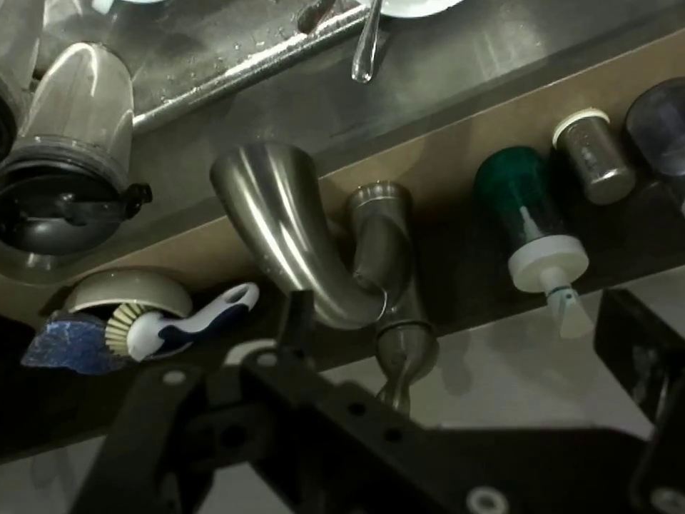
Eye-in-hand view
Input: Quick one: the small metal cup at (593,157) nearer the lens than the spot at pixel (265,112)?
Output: Yep
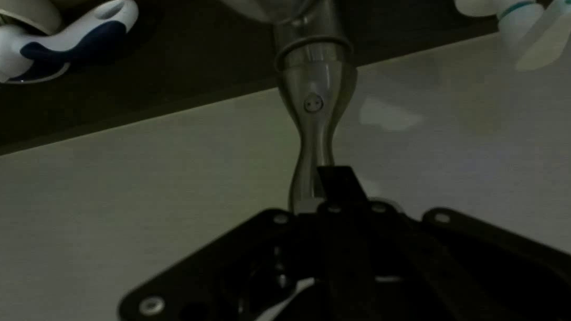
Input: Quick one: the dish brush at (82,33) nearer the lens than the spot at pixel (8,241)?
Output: Yep
